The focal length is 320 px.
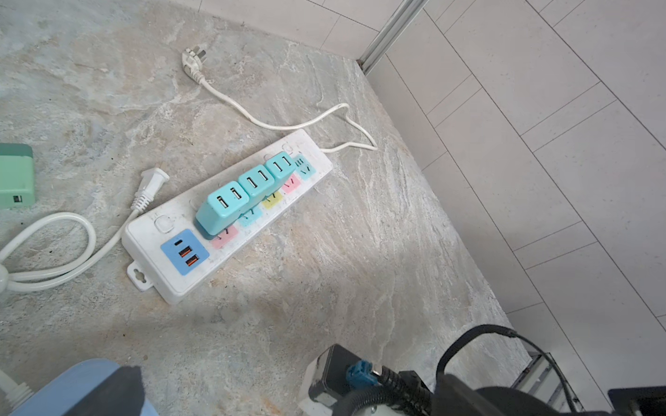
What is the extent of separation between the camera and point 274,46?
0.603 metres

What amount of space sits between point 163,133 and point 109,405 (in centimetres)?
34.7

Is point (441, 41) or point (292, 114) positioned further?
point (441, 41)

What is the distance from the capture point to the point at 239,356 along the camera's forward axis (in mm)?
292

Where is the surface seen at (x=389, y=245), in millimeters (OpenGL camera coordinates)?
(84, -55, -519)

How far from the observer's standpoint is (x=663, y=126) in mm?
539

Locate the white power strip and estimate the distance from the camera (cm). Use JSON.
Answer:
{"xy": [208, 268], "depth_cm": 28.4}

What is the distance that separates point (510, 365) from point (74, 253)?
62.8 cm

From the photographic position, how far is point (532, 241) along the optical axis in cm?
66.5

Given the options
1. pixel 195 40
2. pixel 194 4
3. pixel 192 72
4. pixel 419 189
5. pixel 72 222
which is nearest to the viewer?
pixel 72 222

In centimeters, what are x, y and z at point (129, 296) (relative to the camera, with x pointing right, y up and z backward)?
(-17.7, -7.2, -25.5)

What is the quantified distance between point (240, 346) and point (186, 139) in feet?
0.774

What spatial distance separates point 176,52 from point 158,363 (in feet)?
1.286

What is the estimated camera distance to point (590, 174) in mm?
599

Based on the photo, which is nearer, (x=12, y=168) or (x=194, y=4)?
(x=12, y=168)

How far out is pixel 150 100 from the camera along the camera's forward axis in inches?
14.35

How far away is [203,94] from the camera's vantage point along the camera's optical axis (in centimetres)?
42.4

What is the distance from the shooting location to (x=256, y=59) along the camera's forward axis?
1.794 feet

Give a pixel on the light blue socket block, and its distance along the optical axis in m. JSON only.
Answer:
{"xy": [50, 402], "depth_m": 0.170}
